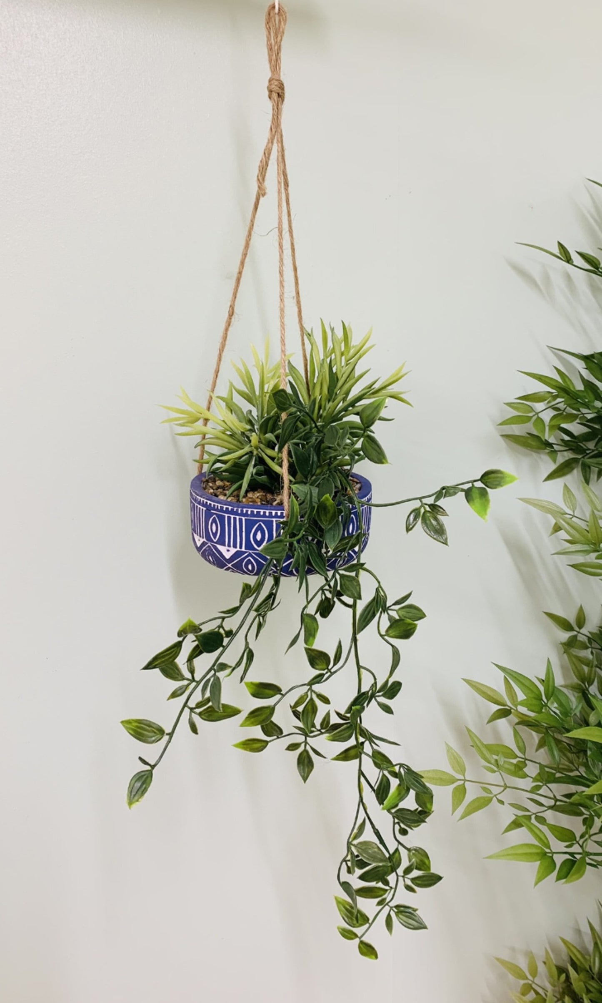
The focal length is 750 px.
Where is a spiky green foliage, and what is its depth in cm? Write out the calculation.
Pixel: (306, 423)
Opposite edges: (198, 443), (403, 373)
Span in pixels = √((403 − 198)² + (443 − 373)²) = 217 px
Physical span ≈ 15.4 cm
Depth = focal length × physical span / span in pixels = 750 × 15.4 / 217 = 53.2 cm
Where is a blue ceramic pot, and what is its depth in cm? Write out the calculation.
Pixel: (254, 531)
Opposite edges: (192, 531), (368, 529)
Span in pixels = √((368 − 192)² + (531 − 529)²) = 176 px
Physical span ≈ 11.9 cm
Depth = focal length × physical span / span in pixels = 750 × 11.9 / 176 = 50.7 cm
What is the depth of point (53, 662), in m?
0.65
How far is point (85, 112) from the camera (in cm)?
58.9
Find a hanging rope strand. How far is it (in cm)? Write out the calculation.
Pixel: (295, 272)
Opposite edges: (283, 139), (308, 392)
Span in pixels = √((308 − 283)² + (392 − 139)²) = 254 px
Physical span ≈ 18.5 cm
Depth = focal length × physical span / span in pixels = 750 × 18.5 / 254 = 54.6 cm
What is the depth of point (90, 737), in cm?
67.1
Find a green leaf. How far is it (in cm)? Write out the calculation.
Pixel: (520, 853)
Opposite edges: (487, 858), (545, 852)
Span in pixels = √((545 − 487)² + (858 − 852)²) = 58 px
Physical span ≈ 4.7 cm
Depth = focal length × physical span / span in pixels = 750 × 4.7 / 58 = 60.8 cm
